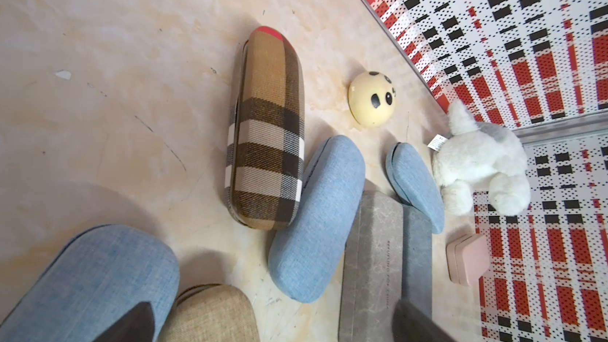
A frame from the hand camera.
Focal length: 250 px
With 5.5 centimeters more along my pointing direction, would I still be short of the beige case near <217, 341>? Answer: no
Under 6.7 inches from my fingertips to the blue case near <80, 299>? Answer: yes
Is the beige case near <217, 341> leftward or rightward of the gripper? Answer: Should be left.
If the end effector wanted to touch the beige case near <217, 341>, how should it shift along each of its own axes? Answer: Go 3.2 centimeters left, 5.7 centimeters down and 2.4 centimeters forward.
